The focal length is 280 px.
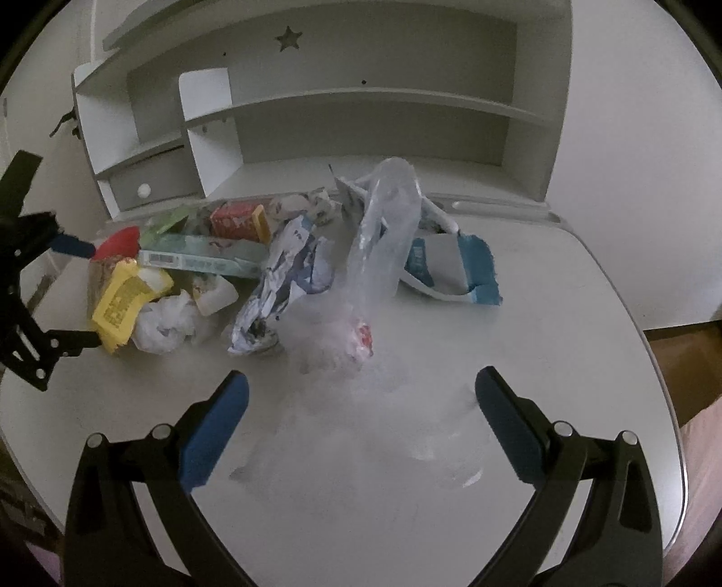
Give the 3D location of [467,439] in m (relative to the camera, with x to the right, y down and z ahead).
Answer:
(0.060, 0.078, 0.137)

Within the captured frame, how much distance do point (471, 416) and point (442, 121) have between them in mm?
472

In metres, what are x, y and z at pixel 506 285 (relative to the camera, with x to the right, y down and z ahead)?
(0.128, -0.015, 0.223)

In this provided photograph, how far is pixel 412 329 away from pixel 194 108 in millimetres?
430

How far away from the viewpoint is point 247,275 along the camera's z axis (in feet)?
0.645

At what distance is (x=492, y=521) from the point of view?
100 mm

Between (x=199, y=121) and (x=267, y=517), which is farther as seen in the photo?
(x=199, y=121)

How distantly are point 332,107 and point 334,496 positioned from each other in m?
0.525

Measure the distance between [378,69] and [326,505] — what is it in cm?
54.4

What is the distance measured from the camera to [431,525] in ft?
0.341

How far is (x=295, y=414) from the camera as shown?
15.1 centimetres

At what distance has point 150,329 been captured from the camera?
0.495ft

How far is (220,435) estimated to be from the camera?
7.7cm

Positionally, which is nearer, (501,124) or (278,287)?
(278,287)

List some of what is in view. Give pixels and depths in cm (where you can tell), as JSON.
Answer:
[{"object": "white desk", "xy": [564, 361], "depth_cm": 16.6}, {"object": "clear plastic bag", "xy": [384, 253]}]

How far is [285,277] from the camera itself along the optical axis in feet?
0.562

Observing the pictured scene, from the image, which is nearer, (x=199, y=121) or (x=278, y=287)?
(x=278, y=287)

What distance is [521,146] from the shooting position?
36.1cm
